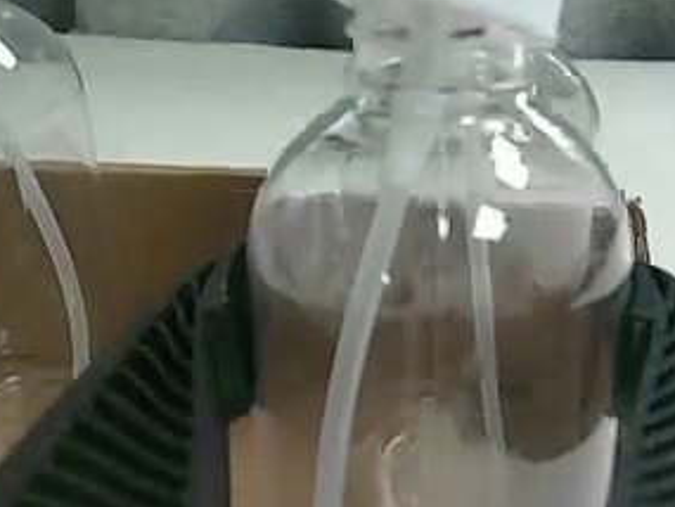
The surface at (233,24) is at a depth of 16.6 in.
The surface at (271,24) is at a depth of 16.6 in.
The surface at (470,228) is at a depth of 4.5 in.
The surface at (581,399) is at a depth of 4.8 in.
